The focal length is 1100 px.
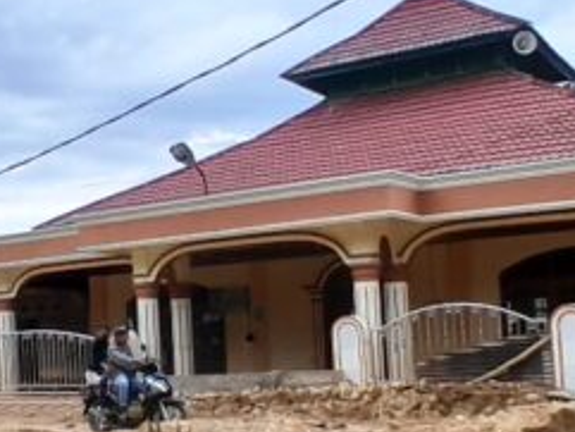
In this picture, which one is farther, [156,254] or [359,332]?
[156,254]

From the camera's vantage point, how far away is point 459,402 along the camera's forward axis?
1204cm

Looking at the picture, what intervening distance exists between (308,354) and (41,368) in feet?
16.4

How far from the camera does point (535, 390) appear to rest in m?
12.2

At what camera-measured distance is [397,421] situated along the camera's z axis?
11.5 m

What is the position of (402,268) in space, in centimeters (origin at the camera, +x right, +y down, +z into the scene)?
(170, 80, 1691)

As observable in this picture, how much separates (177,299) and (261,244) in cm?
186

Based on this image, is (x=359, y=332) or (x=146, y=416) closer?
(x=146, y=416)

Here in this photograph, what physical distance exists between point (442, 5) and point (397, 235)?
21.5 ft

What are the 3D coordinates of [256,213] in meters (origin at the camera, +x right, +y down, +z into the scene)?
(-0.49, -0.03, 16.81)

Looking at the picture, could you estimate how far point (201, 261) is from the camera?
20.0 metres

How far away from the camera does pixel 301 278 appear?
2001cm

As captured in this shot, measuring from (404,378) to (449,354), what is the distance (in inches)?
27.1

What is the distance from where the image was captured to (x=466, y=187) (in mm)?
16257

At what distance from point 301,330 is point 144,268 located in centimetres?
333

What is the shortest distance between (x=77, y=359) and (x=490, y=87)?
8.59 m

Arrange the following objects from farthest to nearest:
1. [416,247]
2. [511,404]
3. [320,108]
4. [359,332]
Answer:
1. [320,108]
2. [416,247]
3. [359,332]
4. [511,404]

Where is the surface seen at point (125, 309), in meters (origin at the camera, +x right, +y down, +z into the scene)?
(-3.29, 1.88, 22.11)

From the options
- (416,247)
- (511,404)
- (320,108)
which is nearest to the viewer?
(511,404)

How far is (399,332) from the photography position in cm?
1478

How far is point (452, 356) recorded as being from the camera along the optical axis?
14785 mm

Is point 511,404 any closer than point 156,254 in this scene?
Yes

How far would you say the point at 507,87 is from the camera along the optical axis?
778 inches
